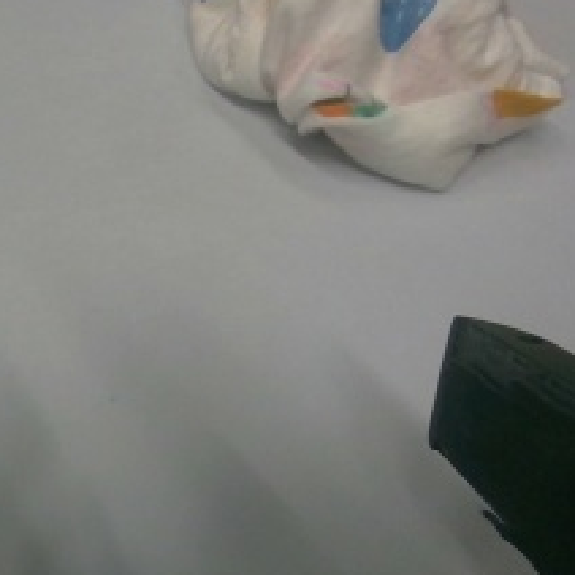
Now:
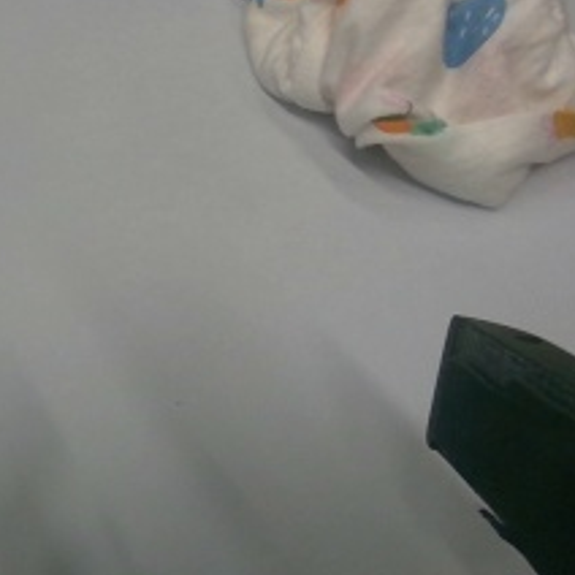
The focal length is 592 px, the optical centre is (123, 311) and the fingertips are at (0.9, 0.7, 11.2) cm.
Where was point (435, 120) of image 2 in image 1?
[375, 103]
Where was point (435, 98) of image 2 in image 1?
[375, 82]
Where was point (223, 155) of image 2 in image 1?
[166, 148]
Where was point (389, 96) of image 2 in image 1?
[326, 79]
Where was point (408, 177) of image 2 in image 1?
[352, 161]
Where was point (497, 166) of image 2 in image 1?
[441, 148]
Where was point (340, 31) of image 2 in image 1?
[276, 16]
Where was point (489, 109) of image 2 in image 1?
[429, 90]
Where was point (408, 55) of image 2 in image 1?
[343, 38]
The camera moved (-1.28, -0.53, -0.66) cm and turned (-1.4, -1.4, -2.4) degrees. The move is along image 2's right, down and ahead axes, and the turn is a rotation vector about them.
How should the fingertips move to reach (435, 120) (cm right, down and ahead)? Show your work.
In image 1: (375, 103)
Lens distortion: small
Corrected for the turn = (375, 103) rotated by (1.4, 1.4, 2.4) degrees = (404, 96)
Parallax in x = 404 − 435 = -31 px
Pixels from centre = 404 − 123 = 281 px
Depth = (focal length × move right − pixels from centre × move ahead) / parallax = (592 × (-1.28) − 281 × (-0.66)) / (-31) = (-757.76 − (-185.46)) / (-31) = -572.3 / (-31) = 18.5 cm
Right of the camera = (x − centre x) × depth / focal length = (435 − 123) × 18.5 / 592 = 9.8 cm
Down from the camera = (y − centre y) × depth / focal length = (120 − 311) × 18.5 / 592 = -6.0 cm
From the fingertips = (right, down, depth) − fingertips = (9.8, -6.0, 18.5) − (0.9, 0.7, 11.2) = (8.9, -6.7, 7.3) cm
If I closed now, would that point be between the fingertips? no
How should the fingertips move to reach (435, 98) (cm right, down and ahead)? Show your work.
In image 1: (375, 82)
Lens distortion: small
Corrected for the turn = (375, 82) rotated by (1.4, 1.4, 2.4) degrees = (405, 74)
Parallax in x = 405 − 435 = -30 px
Pixels from centre = 405 − 123 = 282 px
Depth = (focal length × move right − pixels from centre × move ahead) / parallax = (592 × (-1.28) − 282 × (-0.66)) / (-30) = (-757.76 − (-186.12)) / (-30) = -571.64 / (-30) = 19.1 cm
Right of the camera = (x − centre x) × depth / focal length = (435 − 123) × 19.1 / 592 = 10.1 cm
Down from the camera = (y − centre y) × depth / focal length = (98 − 311) × 19.1 / 592 = -6.9 cm
From the fingertips = (right, down, depth) − fingertips = (10.1, -6.9, 19.1) − (0.9, 0.7, 11.2) = (9.2, -7.6, 7.9) cm
If I closed now, would that point be between the fingertips? no
